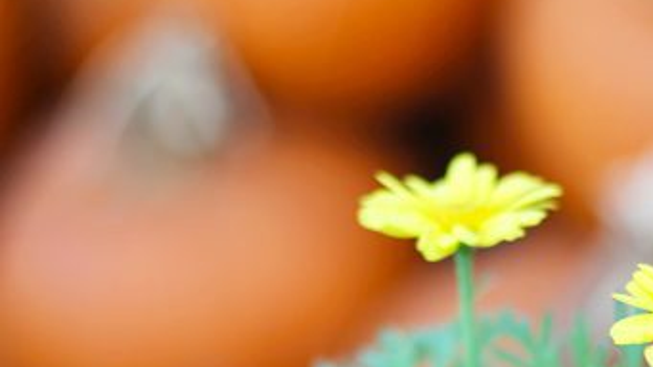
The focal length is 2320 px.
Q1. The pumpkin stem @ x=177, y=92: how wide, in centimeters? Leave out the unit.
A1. 7.1

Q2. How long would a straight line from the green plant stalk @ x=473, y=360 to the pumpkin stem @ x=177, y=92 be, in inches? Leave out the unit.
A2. 24.3

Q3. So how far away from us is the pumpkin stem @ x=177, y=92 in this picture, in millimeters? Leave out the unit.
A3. 1078

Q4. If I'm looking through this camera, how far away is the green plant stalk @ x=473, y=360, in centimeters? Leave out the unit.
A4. 49.2

